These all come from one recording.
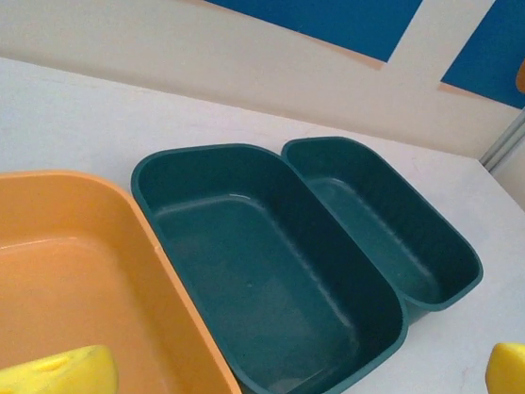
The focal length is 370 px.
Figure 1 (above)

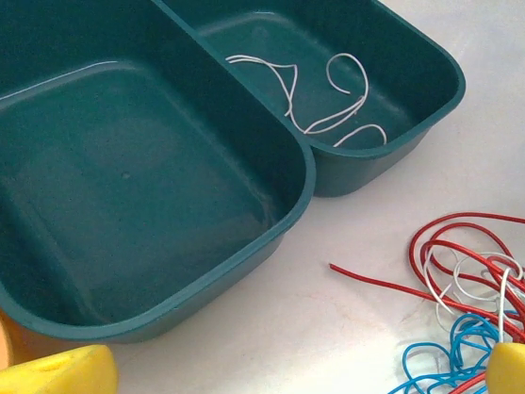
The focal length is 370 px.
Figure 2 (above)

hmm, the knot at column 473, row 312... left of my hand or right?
right
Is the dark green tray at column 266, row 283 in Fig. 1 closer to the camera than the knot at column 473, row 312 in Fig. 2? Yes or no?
no
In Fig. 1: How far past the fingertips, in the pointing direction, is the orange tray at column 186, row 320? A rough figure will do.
0.11 m
